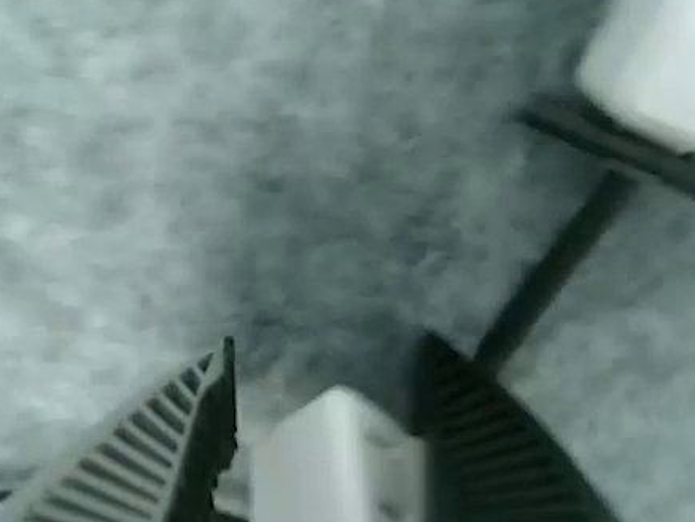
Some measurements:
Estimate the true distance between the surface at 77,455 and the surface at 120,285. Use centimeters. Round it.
5 cm
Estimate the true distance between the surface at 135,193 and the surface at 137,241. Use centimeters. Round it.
1 cm
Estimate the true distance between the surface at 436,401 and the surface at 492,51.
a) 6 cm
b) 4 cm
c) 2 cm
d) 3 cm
a
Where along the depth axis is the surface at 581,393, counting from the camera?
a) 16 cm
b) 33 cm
a
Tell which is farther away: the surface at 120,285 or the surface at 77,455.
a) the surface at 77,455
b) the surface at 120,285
b
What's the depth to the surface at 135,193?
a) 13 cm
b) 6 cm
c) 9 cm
a
